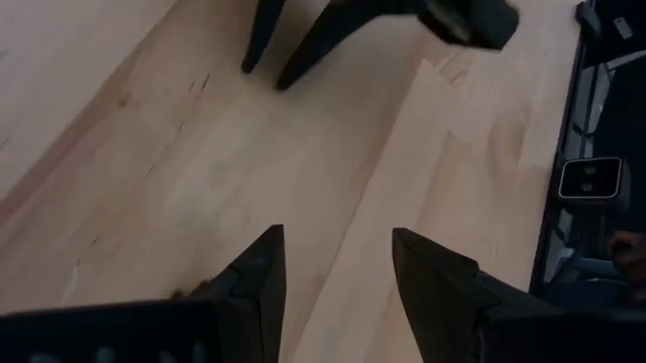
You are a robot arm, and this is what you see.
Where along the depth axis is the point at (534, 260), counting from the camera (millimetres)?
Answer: Maybe 295 mm.
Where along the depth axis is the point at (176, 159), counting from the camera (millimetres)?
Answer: Maybe 149 mm.
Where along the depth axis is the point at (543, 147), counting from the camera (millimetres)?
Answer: Maybe 325 mm.
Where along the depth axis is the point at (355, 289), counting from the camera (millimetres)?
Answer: Maybe 192 mm.
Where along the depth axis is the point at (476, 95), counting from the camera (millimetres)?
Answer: Maybe 275 mm.
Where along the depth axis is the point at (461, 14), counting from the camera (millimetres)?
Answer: Maybe 159 mm.
